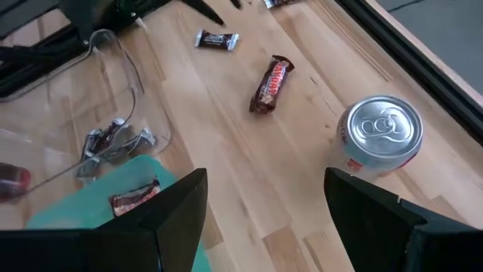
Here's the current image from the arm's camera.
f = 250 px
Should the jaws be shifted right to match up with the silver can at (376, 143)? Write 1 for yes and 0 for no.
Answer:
1
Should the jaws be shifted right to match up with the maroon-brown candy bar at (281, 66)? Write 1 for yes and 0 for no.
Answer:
1
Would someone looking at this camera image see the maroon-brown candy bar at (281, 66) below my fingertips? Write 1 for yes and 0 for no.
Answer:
0.
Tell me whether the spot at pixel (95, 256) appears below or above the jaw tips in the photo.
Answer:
Below.
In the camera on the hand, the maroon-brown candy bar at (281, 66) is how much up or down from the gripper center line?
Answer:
2.5 cm up.
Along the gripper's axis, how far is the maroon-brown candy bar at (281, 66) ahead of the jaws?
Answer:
Roughly 27.1 cm.
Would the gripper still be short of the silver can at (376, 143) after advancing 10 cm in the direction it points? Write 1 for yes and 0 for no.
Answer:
0
